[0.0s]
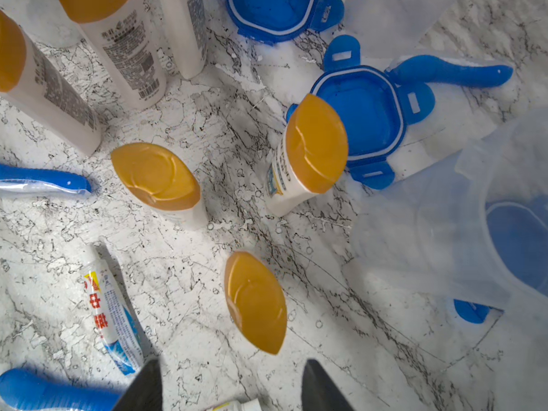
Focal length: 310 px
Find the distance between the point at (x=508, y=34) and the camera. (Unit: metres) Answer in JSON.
{"estimate_m": 0.323}
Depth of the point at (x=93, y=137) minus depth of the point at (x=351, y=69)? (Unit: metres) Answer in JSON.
{"estimate_m": -0.051}
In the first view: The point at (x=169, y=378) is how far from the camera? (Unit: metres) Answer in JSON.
{"estimate_m": 0.224}
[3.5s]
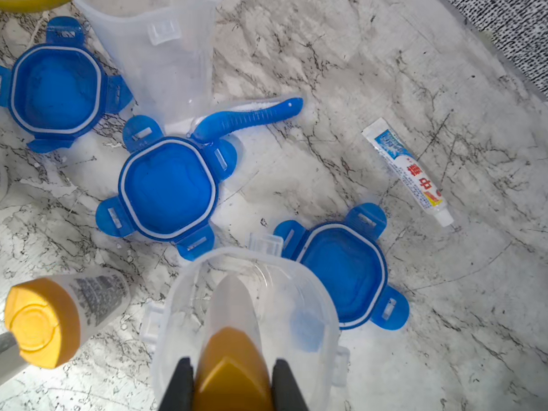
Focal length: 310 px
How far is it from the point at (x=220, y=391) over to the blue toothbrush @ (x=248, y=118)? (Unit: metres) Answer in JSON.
{"estimate_m": 0.233}
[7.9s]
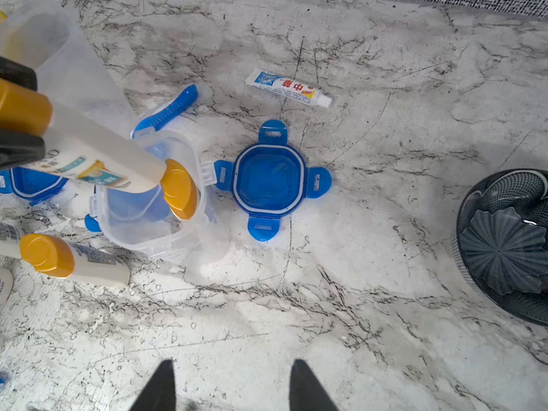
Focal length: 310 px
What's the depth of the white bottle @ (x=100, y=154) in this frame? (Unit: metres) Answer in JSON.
{"estimate_m": 0.134}
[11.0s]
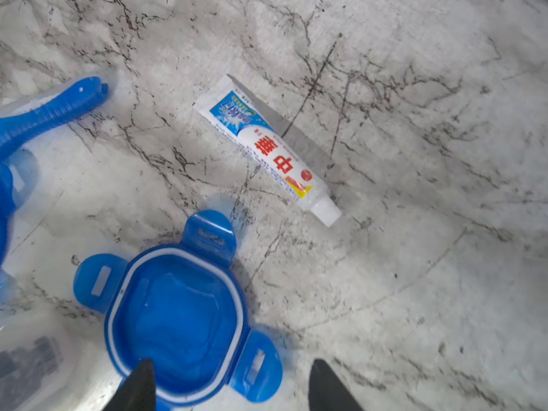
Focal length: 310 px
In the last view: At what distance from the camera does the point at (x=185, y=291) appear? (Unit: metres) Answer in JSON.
{"estimate_m": 0.182}
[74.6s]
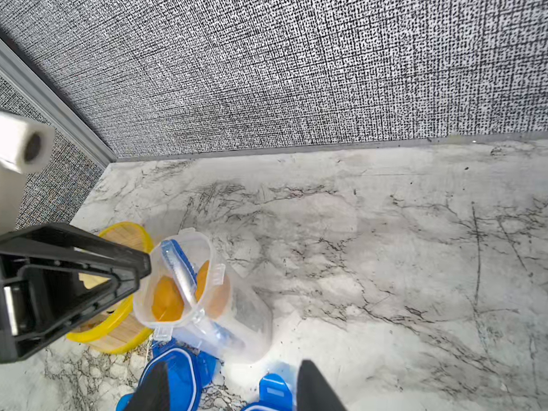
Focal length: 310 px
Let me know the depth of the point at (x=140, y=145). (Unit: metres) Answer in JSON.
{"estimate_m": 0.660}
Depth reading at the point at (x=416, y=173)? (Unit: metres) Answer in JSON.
{"estimate_m": 0.388}
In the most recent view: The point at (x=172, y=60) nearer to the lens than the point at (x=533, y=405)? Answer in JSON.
{"estimate": false}
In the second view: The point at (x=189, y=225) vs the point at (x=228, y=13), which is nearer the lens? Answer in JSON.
{"estimate": "point at (x=189, y=225)"}
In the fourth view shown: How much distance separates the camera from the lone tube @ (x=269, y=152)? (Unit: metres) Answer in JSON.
{"estimate_m": 0.176}
